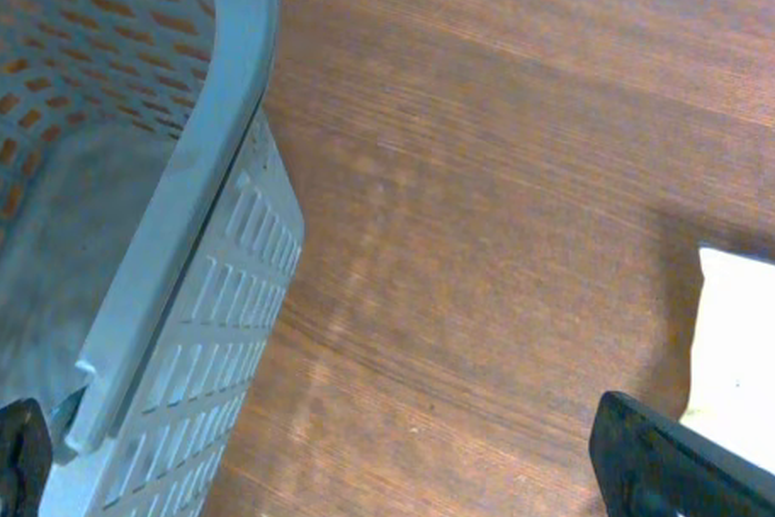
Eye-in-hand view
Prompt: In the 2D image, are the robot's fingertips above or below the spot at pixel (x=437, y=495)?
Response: Above.

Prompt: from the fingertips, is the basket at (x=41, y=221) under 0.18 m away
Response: No.

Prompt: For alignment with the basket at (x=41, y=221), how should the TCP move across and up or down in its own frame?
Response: 0.227 m to the left and 0.115 m down.

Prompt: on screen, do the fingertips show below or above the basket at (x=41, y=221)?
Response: Below.

